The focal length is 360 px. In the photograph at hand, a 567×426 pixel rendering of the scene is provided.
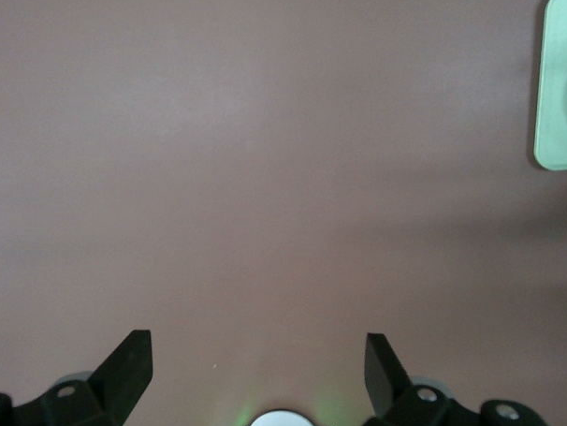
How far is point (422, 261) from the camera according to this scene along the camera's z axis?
62.9 cm

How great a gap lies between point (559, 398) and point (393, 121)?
0.60 metres

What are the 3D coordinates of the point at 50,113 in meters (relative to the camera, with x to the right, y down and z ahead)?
(-0.403, -0.171, 0.620)

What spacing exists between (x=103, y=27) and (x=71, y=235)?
36.6 cm

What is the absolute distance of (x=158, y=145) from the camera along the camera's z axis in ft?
2.03

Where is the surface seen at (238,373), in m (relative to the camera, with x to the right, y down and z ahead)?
(-0.089, 0.314, 0.705)

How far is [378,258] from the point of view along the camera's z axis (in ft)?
2.08

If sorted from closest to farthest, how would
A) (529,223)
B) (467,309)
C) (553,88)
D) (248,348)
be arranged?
(553,88)
(529,223)
(467,309)
(248,348)

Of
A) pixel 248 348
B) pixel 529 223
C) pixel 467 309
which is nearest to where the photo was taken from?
pixel 529 223

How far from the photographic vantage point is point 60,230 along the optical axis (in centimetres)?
66.6

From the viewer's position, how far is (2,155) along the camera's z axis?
642 millimetres

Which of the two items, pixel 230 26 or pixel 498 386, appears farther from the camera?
pixel 498 386

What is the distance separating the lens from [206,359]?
70.4 centimetres

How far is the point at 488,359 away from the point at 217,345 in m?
0.51

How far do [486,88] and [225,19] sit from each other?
1.378ft

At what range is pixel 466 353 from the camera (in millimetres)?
659

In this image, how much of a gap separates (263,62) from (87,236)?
0.44 m

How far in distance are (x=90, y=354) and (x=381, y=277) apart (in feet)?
1.95

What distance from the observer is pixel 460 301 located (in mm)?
639

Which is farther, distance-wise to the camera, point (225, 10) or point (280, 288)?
point (280, 288)

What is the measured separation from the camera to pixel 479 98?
56.6cm

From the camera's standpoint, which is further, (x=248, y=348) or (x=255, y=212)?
(x=248, y=348)

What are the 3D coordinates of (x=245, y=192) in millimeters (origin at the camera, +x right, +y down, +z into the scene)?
(-65, -35, 625)
